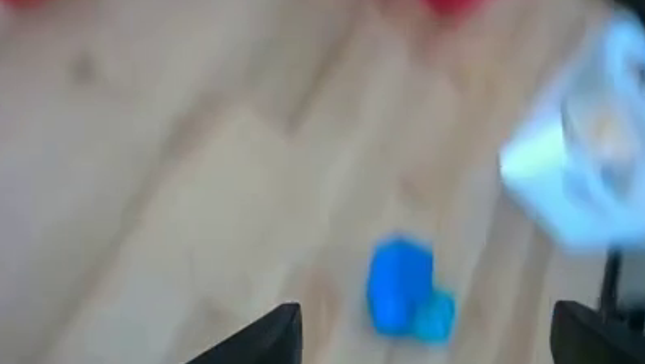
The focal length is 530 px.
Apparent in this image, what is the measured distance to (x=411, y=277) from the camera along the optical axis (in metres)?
0.347

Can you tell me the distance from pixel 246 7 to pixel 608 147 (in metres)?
0.339

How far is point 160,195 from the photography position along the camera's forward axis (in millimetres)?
332

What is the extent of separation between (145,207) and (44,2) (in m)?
0.138

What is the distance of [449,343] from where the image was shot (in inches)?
14.84

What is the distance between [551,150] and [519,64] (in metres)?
0.153

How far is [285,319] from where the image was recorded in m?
0.096

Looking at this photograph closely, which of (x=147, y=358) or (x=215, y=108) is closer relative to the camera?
(x=147, y=358)

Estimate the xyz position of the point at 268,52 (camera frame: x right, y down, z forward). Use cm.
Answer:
(-3.7, -9.3, 40.0)

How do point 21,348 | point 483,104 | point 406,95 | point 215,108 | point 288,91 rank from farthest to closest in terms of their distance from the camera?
point 483,104 > point 406,95 > point 288,91 > point 215,108 > point 21,348

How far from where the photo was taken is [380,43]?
0.449m

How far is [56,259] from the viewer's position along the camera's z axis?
298 millimetres

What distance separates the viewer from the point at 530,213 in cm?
45.7

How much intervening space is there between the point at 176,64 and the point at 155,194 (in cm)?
9.2

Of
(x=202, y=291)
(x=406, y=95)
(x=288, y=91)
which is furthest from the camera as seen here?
(x=406, y=95)

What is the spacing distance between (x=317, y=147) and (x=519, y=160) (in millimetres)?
175

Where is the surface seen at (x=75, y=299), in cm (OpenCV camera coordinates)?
(-13.2, 6.4, 29.4)

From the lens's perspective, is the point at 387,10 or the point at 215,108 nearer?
the point at 215,108

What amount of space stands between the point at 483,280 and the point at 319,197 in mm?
152

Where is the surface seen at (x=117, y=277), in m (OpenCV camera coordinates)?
(-0.114, 0.054, 0.306)

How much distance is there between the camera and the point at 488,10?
20.68 inches

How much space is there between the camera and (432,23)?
0.484m
